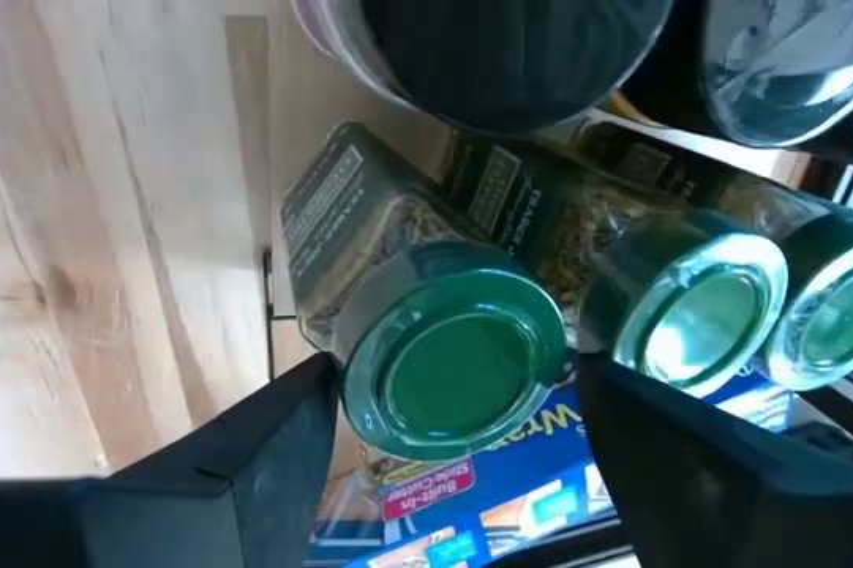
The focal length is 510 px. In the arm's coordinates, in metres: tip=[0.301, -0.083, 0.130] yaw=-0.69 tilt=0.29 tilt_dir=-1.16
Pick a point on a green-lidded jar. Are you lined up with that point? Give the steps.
Green-lidded jar: at (454, 362)
Spot straight below the gripper: (462, 374)
Offset right in the image ≈ -0.005 m
Offset up in the image ≈ 0.010 m
Image right, in the arm's axes = (cos(yaw), sin(yaw)) = (cos(-0.69), sin(-0.69)) = (0.771, -0.637)
Image up, in the arm's axes = (-sin(yaw), cos(yaw)) = (0.637, 0.771)
Move = offset right · image right + offset up · image up = -0.005 · (0.771, -0.637) + 0.010 · (0.637, 0.771) = (0.003, 0.011) m
Target = tip + move = (0.301, -0.083) + (0.003, 0.011) = (0.304, -0.072) m
Distance to move = √(0.003² + 0.011²) = 0.011 m
Lined up (within 0.02 m)? 0.011 < 0.02, so yes
